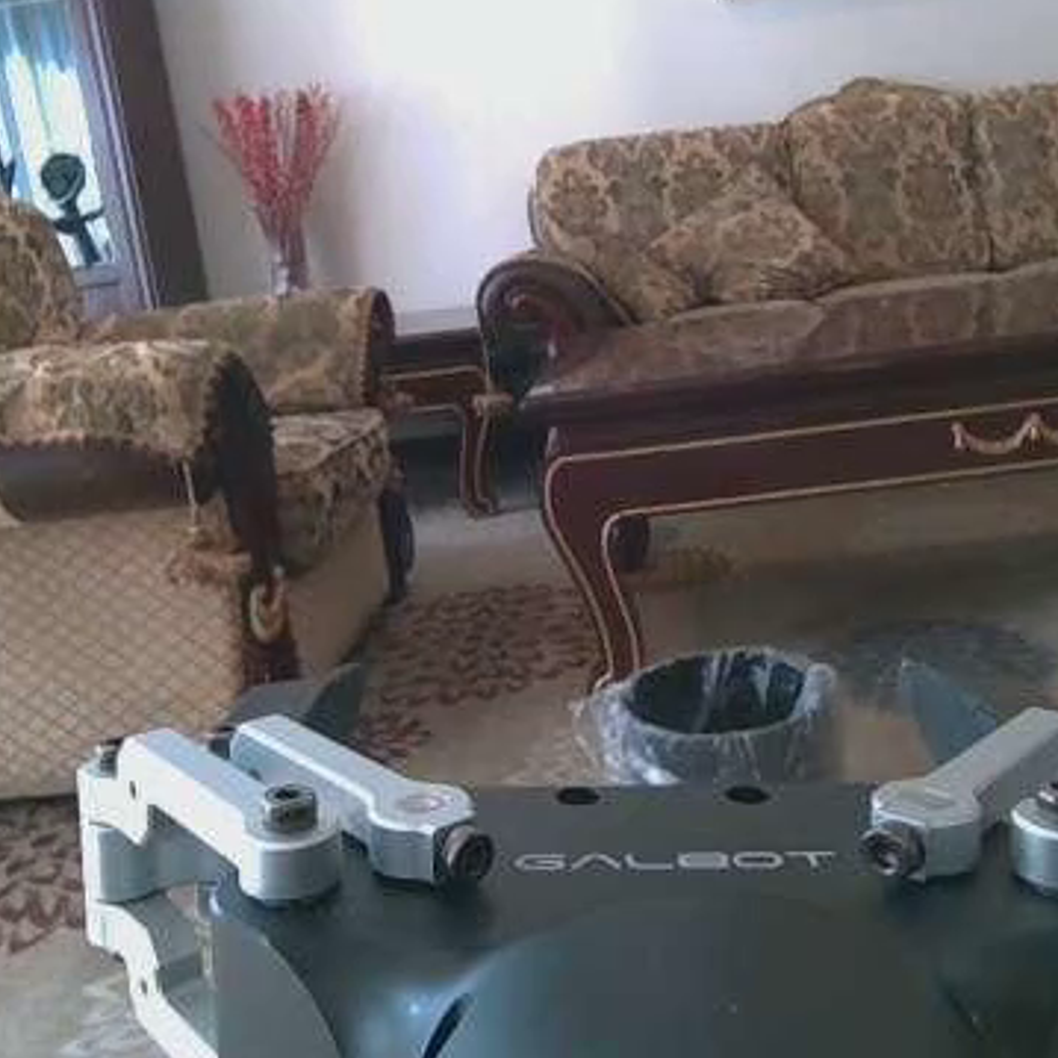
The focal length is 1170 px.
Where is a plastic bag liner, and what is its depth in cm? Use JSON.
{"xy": [744, 741], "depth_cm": 109.6}
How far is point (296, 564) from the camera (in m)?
1.806
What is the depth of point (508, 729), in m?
1.798
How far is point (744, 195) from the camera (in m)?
3.310
